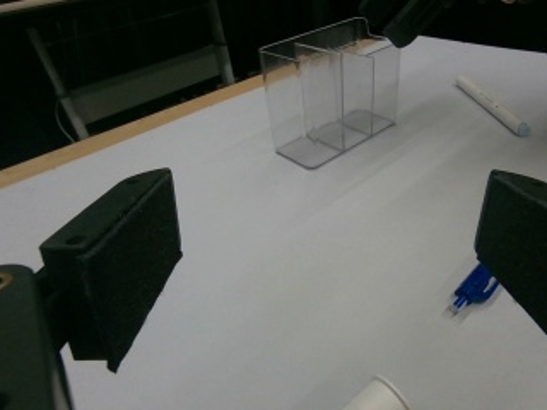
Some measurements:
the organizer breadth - 0.127 metres
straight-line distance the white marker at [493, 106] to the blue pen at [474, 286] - 0.250 metres
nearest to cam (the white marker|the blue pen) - The blue pen
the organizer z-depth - 0.317 metres
